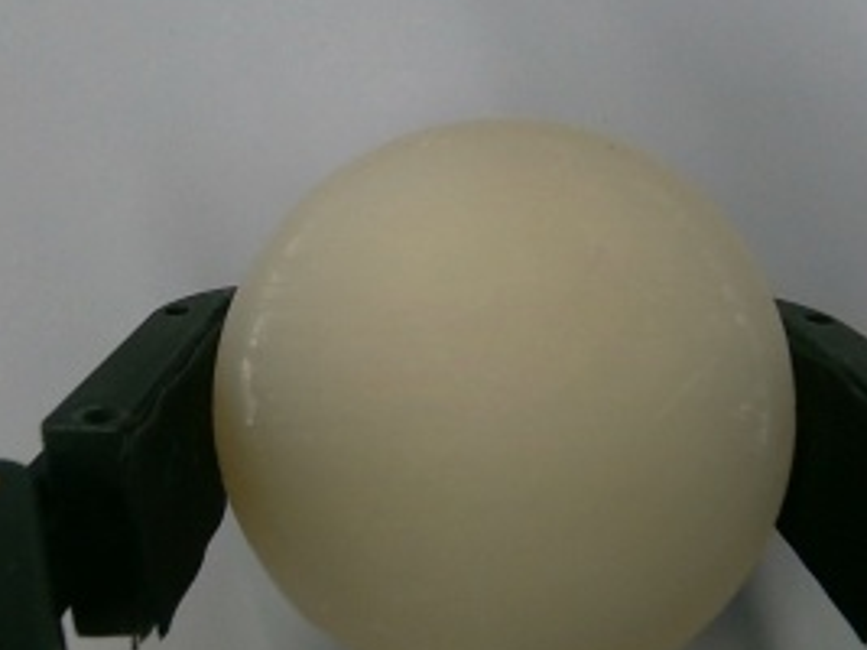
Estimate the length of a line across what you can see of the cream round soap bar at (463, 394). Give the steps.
Actual size: about 6.3 cm
Opposite edges: (215, 394), (790, 394)
Size in the image = 790 - 215 = 575 px
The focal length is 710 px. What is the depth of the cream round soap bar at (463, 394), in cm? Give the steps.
Distance = focal length * actual size / size in the image = 710 * 6.3 / 575 = 7.8 cm
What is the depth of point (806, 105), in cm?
10.9
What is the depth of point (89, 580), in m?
0.068
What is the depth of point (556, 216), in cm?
7.6
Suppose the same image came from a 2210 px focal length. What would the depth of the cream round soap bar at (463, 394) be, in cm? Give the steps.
Distance = focal length * actual size / size in the image = 2210 * 6.3 / 575 = 24.2 cm
